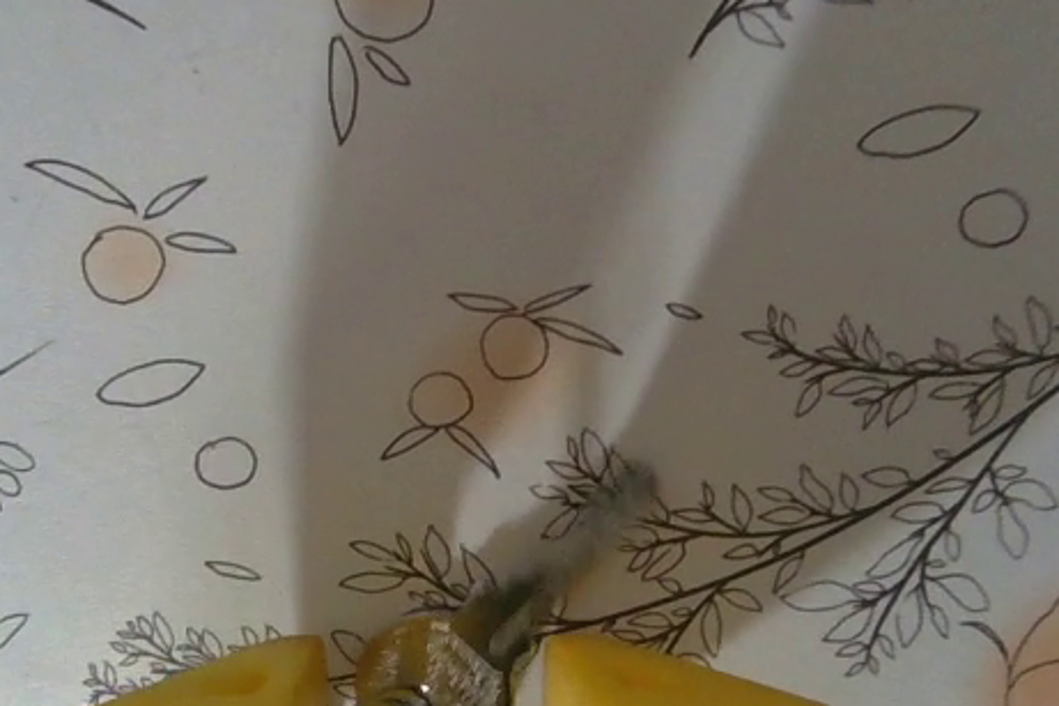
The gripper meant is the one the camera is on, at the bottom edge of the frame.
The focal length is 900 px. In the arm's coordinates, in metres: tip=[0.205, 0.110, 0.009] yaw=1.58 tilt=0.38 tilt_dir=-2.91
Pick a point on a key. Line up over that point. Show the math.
Key: at (435, 695)
Where the gripper would land: (438, 681)
Error right in the image ≈ 0.001 m
Error up in the image ≈ 0.003 m
Image right, in the arm's axes = (cos(yaw), sin(yaw)) = (cos(1.58), sin(1.58)) = (-0.009, 1.000)
Image up, in the arm's axes = (-sin(yaw), cos(yaw)) = (-1.000, -0.009)
Move = error right × image right + error up × image up = 0.001 × (-0.009, 1.000) + 0.003 × (-1.000, -0.009) = (-0.003, 0.001) m
Goal = tip + move = (0.205, 0.110) + (-0.003, 0.001) = (0.202, 0.111) m
Distance to move = √((-0.003)² + 0.001²) = 0.003 m
Already lined up (within 0.02 m)? 0.003 < 0.02, so yes
